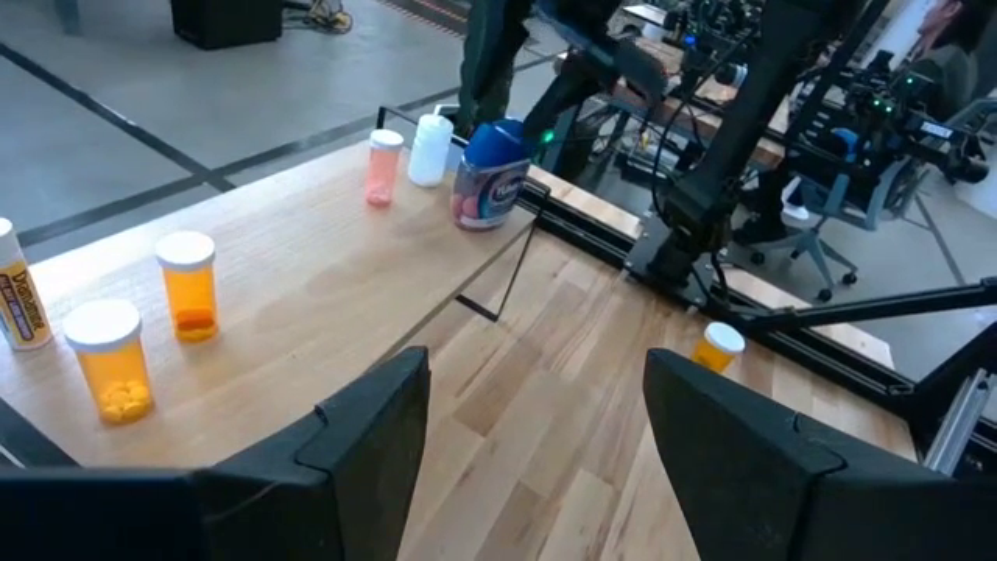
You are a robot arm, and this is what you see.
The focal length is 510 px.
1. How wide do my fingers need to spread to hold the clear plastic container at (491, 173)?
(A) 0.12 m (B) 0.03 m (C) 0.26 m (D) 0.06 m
(D)
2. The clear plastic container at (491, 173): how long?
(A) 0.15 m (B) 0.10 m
(B)
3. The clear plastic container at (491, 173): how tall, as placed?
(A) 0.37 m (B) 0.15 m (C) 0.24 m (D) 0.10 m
(C)
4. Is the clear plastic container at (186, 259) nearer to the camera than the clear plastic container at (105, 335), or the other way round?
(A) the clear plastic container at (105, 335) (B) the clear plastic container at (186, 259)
(A)
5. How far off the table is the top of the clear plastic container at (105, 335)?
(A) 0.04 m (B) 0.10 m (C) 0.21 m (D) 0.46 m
(C)
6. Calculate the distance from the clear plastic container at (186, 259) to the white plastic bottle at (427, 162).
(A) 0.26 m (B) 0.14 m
(A)
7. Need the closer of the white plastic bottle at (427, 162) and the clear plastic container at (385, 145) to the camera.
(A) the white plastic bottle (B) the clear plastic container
(B)
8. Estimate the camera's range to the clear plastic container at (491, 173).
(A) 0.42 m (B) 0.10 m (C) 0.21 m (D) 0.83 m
(A)
